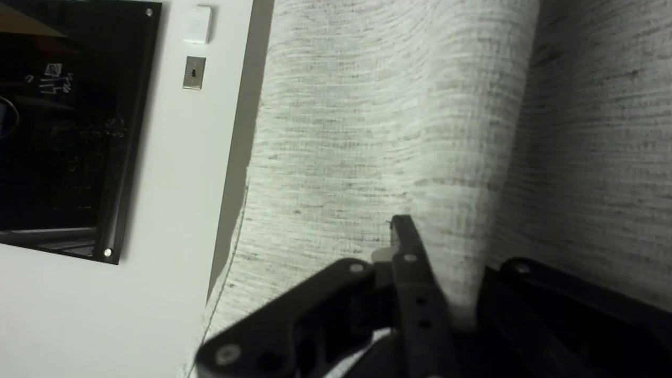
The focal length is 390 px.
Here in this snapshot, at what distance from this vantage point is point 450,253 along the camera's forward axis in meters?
0.11

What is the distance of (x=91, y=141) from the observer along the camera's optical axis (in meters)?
1.41

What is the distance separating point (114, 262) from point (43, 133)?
0.56m

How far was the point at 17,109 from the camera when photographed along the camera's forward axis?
4.749 feet

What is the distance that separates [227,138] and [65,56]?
701mm

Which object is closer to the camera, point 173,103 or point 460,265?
point 460,265

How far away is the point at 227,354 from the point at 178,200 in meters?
1.39

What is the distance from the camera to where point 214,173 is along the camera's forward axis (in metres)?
1.36

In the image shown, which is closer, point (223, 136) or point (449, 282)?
point (449, 282)

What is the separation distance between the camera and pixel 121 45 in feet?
4.65

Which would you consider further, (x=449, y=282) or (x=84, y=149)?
(x=84, y=149)

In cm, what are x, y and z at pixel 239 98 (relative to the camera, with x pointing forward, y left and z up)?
(136.5, 34.0, 32.0)

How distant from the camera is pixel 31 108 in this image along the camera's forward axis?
144.3cm

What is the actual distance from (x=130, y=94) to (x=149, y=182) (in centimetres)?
32.9

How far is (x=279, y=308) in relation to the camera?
101 millimetres

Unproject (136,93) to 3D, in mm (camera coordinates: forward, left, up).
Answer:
(1402, 719, 343)

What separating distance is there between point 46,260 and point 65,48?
0.78m

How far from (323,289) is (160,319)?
57.03 inches

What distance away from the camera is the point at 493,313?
0.304 ft

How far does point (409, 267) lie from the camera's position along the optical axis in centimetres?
12.0

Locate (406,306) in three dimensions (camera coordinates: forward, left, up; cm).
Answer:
(9.5, -1.7, -2.9)
